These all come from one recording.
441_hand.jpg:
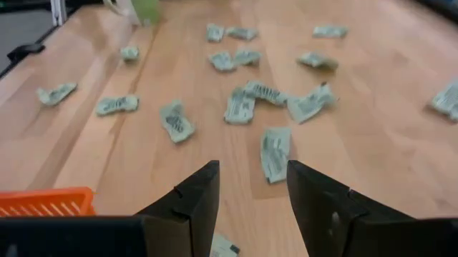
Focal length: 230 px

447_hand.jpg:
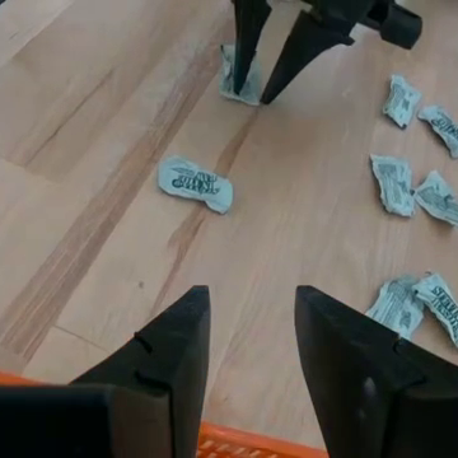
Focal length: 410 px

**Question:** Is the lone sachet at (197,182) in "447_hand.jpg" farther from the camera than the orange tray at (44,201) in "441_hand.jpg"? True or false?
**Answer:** true

